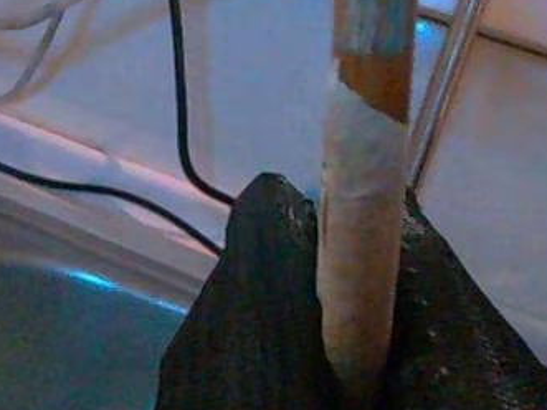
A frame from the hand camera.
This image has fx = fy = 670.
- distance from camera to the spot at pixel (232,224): 82 millimetres
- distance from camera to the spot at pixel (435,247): 73 millimetres
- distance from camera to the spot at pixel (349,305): 63 millimetres
